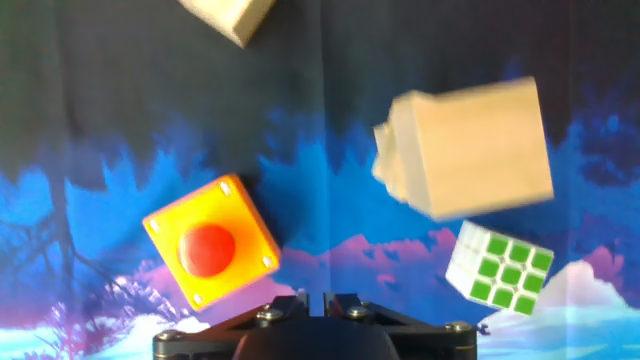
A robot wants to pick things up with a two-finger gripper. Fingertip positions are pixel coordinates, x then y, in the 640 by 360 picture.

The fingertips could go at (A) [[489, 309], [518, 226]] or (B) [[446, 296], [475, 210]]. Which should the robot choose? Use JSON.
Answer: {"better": "A", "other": "blocked"}

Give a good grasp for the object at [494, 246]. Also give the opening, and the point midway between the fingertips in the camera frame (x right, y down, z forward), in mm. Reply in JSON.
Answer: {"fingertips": [[486, 309], [506, 221]], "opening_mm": 76, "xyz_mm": [146, 75, 381]}

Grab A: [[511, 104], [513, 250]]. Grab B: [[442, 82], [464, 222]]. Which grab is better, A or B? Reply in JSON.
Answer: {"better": "B", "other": "finger_hits_object"}

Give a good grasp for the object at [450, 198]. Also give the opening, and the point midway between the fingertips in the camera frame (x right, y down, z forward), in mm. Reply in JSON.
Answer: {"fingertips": [[472, 73], [483, 220]], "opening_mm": 82, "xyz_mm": [86, -15, 251]}

